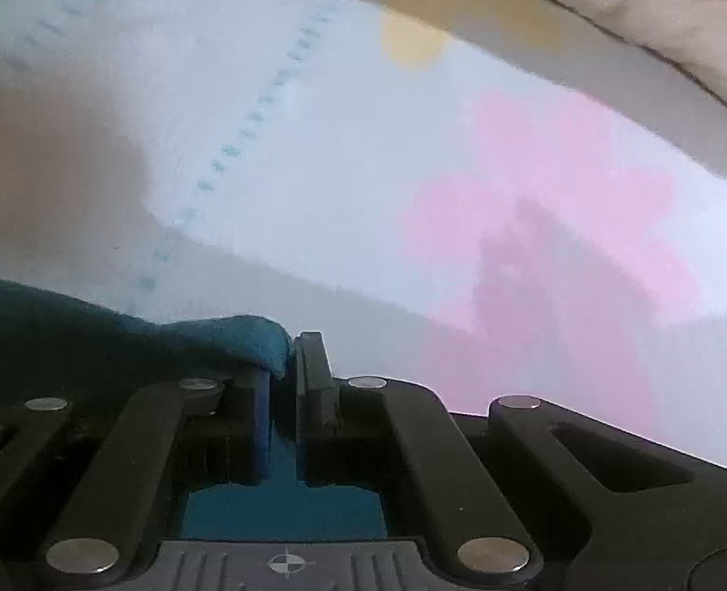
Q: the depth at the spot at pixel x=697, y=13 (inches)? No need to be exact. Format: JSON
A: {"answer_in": 21}
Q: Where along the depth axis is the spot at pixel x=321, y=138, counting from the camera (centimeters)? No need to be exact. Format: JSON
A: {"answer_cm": 39}
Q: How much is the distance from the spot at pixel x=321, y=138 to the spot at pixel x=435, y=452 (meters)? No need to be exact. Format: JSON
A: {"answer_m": 0.32}
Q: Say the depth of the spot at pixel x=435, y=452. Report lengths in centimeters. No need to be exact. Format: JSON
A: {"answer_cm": 9}
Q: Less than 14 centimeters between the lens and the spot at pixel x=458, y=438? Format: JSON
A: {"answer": true}
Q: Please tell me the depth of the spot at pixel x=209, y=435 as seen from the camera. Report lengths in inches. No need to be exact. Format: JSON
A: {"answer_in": 4}
